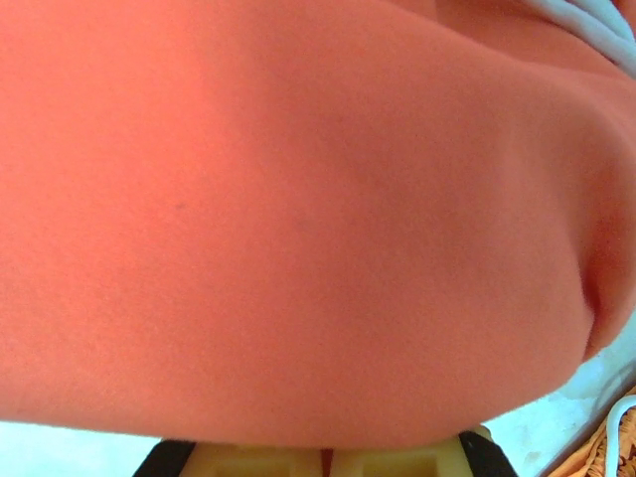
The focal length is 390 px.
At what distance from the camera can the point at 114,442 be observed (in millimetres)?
115

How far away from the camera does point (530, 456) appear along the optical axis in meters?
0.202

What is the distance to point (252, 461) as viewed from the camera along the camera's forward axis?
5.8 centimetres

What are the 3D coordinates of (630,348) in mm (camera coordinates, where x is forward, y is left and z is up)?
(211, -170, -58)

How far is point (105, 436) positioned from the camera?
11.3 cm

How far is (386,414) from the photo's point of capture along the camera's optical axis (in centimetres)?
5.6

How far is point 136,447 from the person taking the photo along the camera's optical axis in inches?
4.64

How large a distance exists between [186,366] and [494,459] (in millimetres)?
46

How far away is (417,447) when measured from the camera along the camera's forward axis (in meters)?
0.059

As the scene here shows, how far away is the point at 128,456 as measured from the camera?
0.385 feet

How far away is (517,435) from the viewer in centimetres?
19.3

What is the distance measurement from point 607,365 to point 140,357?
0.243 meters

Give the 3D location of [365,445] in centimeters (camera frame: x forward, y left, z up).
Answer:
(5.7, -0.7, -3.0)

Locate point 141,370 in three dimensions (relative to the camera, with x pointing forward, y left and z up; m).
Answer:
(0.049, 0.022, -0.016)
